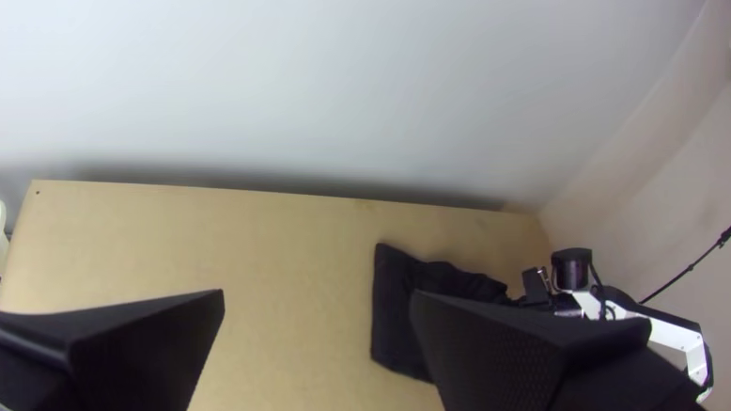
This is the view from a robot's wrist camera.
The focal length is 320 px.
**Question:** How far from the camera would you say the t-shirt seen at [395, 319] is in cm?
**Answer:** It's 45.8cm away.

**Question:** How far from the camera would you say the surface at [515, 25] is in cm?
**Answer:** It's 49.3cm away.

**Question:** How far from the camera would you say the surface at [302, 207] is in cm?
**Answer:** It's 52.9cm away.

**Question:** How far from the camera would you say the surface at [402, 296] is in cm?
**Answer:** It's 49.2cm away.

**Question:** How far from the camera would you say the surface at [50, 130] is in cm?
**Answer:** It's 36.4cm away.

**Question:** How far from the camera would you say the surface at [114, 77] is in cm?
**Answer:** It's 36.3cm away.

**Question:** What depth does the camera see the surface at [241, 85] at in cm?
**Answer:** Roughly 46.6cm.

